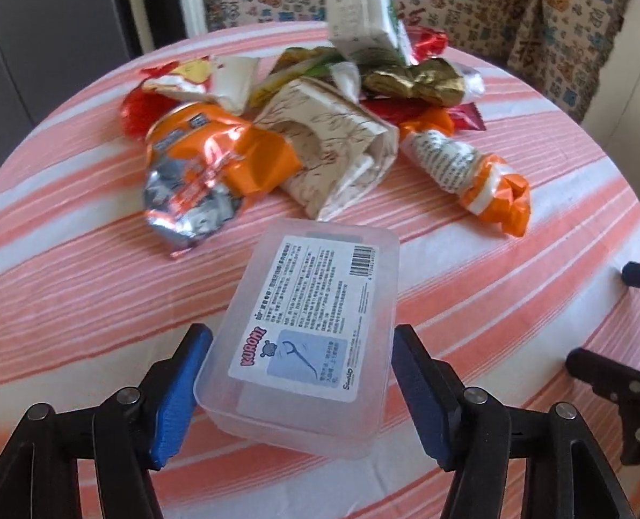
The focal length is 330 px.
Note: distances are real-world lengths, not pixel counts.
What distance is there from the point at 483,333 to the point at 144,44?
88.6 cm

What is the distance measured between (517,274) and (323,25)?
0.41 m

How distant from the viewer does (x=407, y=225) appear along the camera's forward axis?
0.584 ft

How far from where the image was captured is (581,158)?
9.41 inches

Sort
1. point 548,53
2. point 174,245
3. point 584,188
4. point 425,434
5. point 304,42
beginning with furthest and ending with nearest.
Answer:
point 548,53 → point 304,42 → point 584,188 → point 174,245 → point 425,434

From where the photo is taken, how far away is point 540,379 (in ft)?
0.42

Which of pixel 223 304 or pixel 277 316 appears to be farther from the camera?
pixel 223 304

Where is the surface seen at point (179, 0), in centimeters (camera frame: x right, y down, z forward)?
(-31.4, -59.2, 54.0)

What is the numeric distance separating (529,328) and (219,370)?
0.480ft

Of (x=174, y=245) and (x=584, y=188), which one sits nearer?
(x=174, y=245)

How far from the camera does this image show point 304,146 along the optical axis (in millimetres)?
176

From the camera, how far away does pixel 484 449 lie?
0.188 ft

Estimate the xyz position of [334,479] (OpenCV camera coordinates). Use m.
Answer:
(0.007, 0.084, 0.107)

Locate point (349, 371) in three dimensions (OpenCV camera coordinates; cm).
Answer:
(0.9, 3.3, 9.4)

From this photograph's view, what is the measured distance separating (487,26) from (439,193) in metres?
0.96

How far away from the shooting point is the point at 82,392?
0.380ft

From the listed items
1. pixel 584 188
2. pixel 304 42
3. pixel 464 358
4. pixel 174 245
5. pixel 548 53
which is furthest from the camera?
pixel 548 53

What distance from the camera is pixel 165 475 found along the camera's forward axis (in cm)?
10.2

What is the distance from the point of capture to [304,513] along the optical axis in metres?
0.10

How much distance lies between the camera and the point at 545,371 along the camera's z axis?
131 mm

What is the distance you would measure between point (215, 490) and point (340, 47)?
0.779ft

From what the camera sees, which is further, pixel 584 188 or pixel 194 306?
pixel 584 188

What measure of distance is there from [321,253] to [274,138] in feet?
0.24
